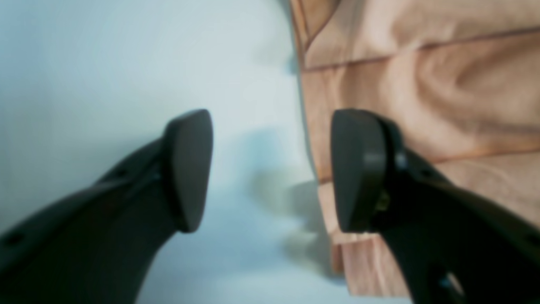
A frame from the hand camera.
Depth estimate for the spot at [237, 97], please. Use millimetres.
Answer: Estimated at 206 mm.
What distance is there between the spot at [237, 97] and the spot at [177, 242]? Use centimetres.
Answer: Looks like 14.2 cm.
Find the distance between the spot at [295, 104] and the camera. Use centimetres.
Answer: Depth: 18.6 cm.
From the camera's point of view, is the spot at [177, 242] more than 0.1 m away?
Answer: Yes
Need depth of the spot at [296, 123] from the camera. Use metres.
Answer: 0.188 m, roughly.
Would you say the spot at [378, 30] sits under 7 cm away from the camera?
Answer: No
